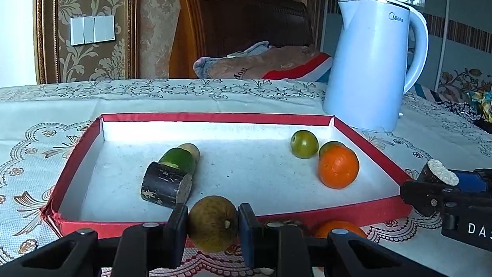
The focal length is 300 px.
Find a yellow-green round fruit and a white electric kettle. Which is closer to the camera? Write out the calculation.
Yellow-green round fruit: pixel (211, 229), depth ≈ 13.5 cm
White electric kettle: pixel (369, 81), depth ≈ 44.4 cm
Depths: 13.5 < 44.4
Answer: yellow-green round fruit
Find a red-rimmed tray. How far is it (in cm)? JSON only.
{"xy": [247, 162], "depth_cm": 33.0}
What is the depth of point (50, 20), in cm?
74.7
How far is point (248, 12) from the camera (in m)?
1.601
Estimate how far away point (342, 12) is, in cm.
44.8
